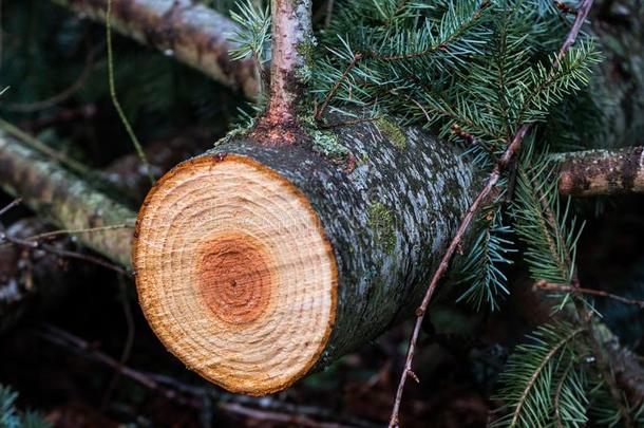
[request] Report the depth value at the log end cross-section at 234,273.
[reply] 108.4cm
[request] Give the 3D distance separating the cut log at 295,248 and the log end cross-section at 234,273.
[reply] 7.0cm
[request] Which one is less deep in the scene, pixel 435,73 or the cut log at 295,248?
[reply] The cut log at 295,248
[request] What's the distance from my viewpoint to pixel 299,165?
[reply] 107.8cm
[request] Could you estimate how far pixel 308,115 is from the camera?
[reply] 115.0cm
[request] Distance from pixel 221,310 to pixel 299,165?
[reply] 15.8cm
